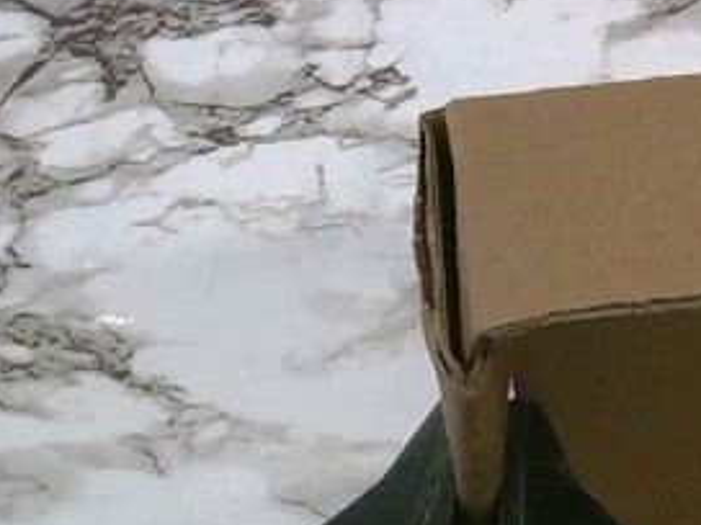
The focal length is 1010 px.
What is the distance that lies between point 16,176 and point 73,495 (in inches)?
3.14

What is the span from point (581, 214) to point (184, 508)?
14.3 cm

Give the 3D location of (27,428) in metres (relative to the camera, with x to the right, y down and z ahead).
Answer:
(-0.070, 0.037, 0.236)

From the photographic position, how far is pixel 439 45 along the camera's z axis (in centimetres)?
25.0

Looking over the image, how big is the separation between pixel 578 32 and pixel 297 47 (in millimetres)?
69

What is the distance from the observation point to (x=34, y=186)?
25.7 centimetres

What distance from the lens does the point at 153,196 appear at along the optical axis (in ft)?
0.82

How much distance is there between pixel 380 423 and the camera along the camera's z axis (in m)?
0.22

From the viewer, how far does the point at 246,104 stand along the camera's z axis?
10.01 inches

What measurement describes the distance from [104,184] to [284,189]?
0.04 metres

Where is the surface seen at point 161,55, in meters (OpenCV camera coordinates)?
(-0.045, -0.051, 0.264)

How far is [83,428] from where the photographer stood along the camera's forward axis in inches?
9.17

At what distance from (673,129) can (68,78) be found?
7.54 inches

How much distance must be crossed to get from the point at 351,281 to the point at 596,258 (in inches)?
5.24

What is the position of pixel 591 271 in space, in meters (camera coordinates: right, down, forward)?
(0.025, 0.001, 0.101)

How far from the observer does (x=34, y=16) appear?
0.28 m

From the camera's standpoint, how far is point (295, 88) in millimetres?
253

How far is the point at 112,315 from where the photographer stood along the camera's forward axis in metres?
0.24
